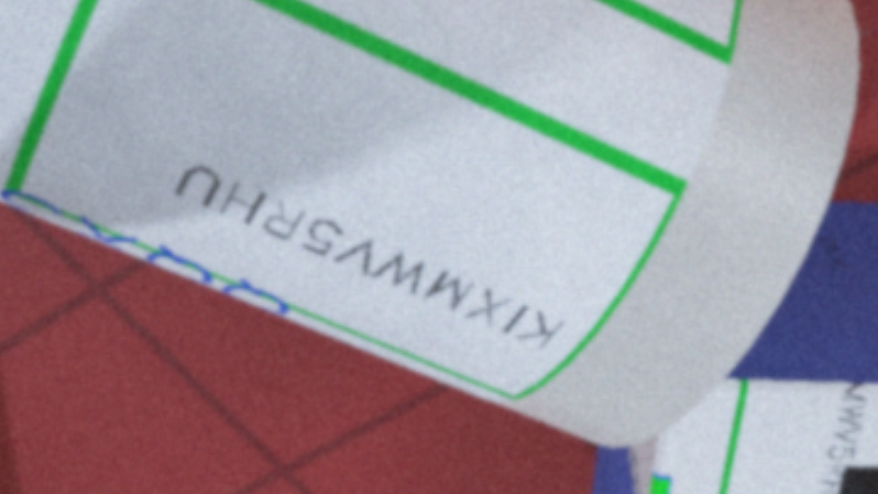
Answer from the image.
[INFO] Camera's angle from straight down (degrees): 35
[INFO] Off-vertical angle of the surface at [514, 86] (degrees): 60
